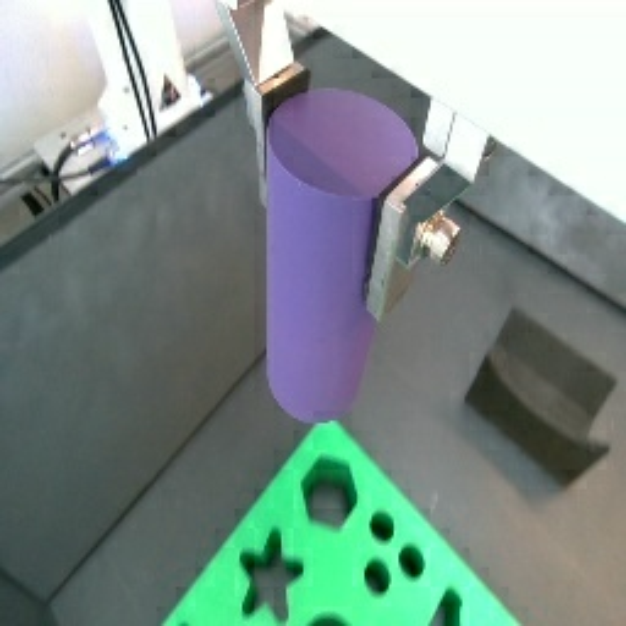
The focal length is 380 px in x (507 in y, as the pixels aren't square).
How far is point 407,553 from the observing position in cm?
34.8

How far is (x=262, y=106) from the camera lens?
133 millimetres

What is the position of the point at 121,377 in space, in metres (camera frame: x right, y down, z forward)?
(-0.190, 0.048, 0.393)

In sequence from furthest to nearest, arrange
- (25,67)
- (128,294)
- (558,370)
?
(25,67)
(558,370)
(128,294)

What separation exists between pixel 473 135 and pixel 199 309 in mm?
380

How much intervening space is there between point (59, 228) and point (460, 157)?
385mm

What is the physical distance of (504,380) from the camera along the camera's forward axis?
39.4cm

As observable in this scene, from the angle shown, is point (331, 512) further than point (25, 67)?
No

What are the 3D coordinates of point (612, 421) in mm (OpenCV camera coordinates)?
(352, 91, 435)

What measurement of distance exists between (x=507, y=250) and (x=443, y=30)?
558 millimetres

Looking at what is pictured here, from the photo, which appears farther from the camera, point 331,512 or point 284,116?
point 331,512

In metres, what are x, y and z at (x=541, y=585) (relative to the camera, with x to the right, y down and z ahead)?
(0.225, 0.193, 0.362)

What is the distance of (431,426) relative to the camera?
43.8cm

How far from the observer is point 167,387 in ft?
1.372

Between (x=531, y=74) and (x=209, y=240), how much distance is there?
406mm

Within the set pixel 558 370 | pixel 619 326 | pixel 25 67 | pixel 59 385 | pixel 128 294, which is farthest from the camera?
pixel 25 67

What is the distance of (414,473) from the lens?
41.4 centimetres

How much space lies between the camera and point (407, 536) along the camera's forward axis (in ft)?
1.106

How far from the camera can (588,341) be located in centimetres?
48.5

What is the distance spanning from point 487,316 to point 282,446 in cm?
29.9

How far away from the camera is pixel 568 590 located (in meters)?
0.359

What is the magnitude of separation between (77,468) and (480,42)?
0.424 m

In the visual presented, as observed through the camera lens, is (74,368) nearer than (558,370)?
Yes
